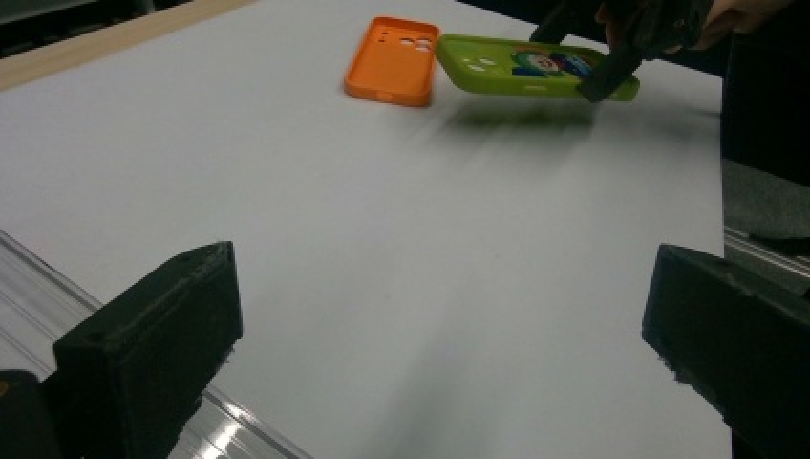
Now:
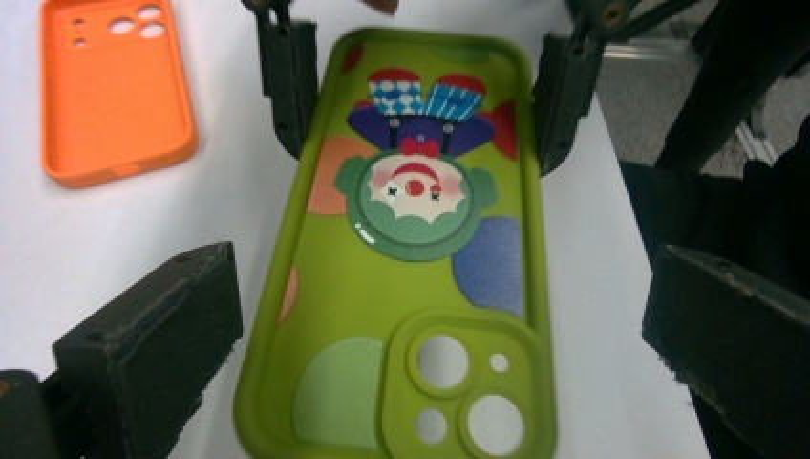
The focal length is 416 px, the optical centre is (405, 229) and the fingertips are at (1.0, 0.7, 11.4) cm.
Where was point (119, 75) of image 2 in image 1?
[396, 60]
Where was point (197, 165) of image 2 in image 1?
[423, 110]
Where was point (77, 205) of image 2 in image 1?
[351, 102]
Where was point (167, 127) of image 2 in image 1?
[414, 85]
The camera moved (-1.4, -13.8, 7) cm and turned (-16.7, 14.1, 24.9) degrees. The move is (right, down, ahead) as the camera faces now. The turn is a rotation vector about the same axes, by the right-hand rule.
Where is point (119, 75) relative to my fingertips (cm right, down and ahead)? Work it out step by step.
Match in image 1: (396, 60)
Lens distortion: small
With the camera's turn undone = (396, 60) rotated by (16.7, -14.1, -24.9) degrees = (160, -68)
Shift in y = -68 - 75 = -143 px
Pixels from centre = -68 - 229 = -297 px
Depth = (focal length * move down - pixels from centre * move ahead) / shift = (416 * (-13.8) - (-297) * 7) / (-143) = (-5740.8 - (-2079)) / (-143) = -3661.8 / (-143) = 25.6 cm
Right of the camera ~ -17.8 cm
Down from the camera ~ -9.6 cm
From the fingertips = (right, down, depth) - fingertips = (-17.8, -9.6, 25.6) - (1.0, 0.7, 11.4) = (-18.8, -10.3, 14.2) cm
Is that point where the fingertips would close? no
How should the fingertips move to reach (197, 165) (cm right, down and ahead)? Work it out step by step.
Match in image 1: (423, 110)
Lens distortion: small
With the camera's turn undone = (423, 110) rotated by (16.7, -14.1, -24.9) degrees = (226, -13)
Shift in y = -13 - 165 = -178 px
Pixels from centre = -13 - 229 = -242 px
Depth = (focal length * move down - pixels from centre * move ahead) / shift = (416 * (-13.8) - (-242) * 7) / (-178) = (-5740.8 - (-1694)) / (-178) = -4046.8 / (-178) = 22.7 cm
Right of the camera = (x - centre x) * depth / focal length = (197 - 405) * 22.7 / 416 = -11.3 cm
Down from the camera = (y - centre y) * depth / focal length = (165 - 229) * 22.7 / 416 = -3.5 cm
From the fingertips = (right, down, depth) - fingertips = (-11.3, -3.5, 22.7) - (1.0, 0.7, 11.4) = (-12.3, -4.2, 11.3) cm
Is that point where the fingertips would close? no
